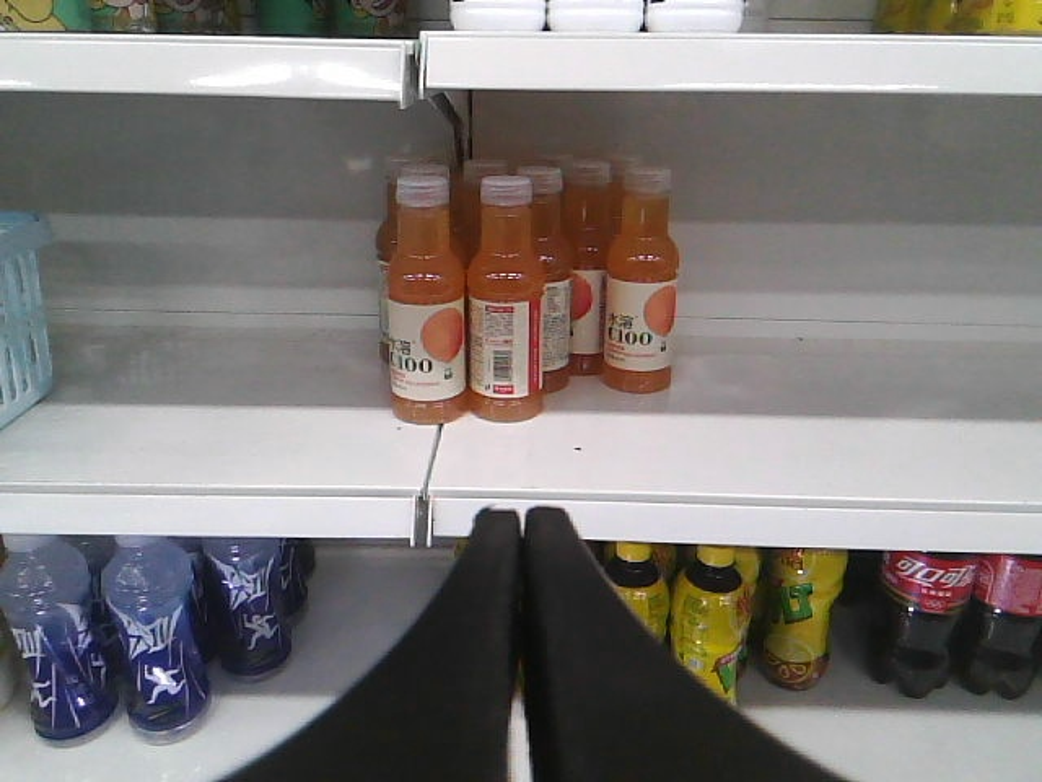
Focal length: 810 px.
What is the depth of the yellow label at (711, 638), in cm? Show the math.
Actual size: about 5.6 cm
Endpoints: (672, 636), (740, 640)
Apparent size = sqrt((740 - 672)^2 + (640 - 636)^2) = 68 px
Depth = focal length * actual size / apparent size = 810 * 5.6 / 68 = 66.7 cm
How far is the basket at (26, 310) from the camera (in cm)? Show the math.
Actual size: about 15.9 cm
Endpoints: (26, 214), (26, 409)
Apparent size = 409 - 214 = 195 px
Depth = focal length * actual size / apparent size = 810 * 15.9 / 195 = 66.0 cm
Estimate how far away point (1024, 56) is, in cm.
44.5
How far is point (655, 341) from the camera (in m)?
0.71
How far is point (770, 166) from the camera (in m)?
0.82
